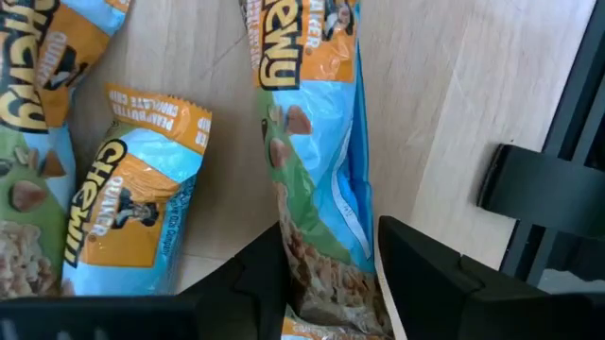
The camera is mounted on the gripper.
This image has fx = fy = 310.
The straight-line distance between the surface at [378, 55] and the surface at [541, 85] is 60 mm.
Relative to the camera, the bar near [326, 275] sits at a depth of 75 mm.
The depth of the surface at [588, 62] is 106 mm.
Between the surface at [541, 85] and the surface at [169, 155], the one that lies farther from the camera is the surface at [541, 85].
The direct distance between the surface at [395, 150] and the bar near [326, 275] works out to 51 mm.
